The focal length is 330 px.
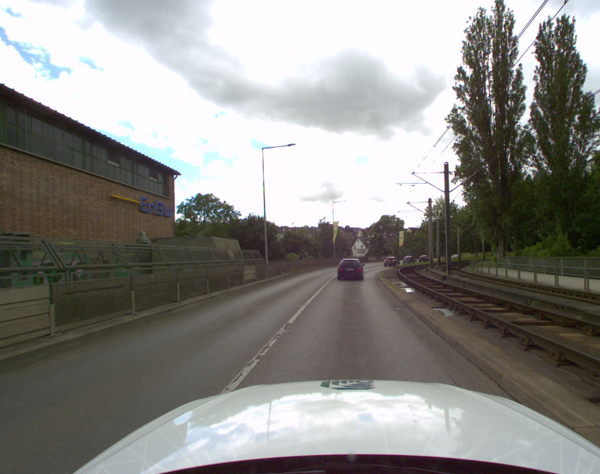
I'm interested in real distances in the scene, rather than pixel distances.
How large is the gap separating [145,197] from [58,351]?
70.9 feet

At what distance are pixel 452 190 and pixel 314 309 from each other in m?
14.2

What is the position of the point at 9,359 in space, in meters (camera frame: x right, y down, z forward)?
(-3.98, 1.70, 5.03)

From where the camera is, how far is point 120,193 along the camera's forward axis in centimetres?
2291

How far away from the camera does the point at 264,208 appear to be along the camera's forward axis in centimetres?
2737

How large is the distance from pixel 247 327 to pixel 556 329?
6.27 m

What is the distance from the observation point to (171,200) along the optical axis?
95.6 feet

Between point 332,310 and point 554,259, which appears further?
point 554,259

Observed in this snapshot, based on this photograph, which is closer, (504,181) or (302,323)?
(302,323)

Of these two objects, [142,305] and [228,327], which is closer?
[228,327]

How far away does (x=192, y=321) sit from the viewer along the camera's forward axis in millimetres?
8454

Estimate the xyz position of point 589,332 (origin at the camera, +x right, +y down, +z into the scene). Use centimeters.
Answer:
(502, 163, 496)

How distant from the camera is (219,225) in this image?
163 feet

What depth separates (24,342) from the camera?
230 inches

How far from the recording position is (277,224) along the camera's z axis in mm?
52406

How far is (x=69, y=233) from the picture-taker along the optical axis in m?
19.0

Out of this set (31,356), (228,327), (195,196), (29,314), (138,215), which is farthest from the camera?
(195,196)

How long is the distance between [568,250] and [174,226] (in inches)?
1261

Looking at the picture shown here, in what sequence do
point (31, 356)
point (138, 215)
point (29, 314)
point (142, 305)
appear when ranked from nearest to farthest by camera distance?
point (31, 356)
point (29, 314)
point (142, 305)
point (138, 215)

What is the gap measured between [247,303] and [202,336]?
15.2 feet

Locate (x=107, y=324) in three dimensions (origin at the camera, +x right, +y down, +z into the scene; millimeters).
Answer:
(-3940, 1819, 7345)

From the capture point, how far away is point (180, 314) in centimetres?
943

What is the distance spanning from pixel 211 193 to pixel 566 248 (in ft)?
148
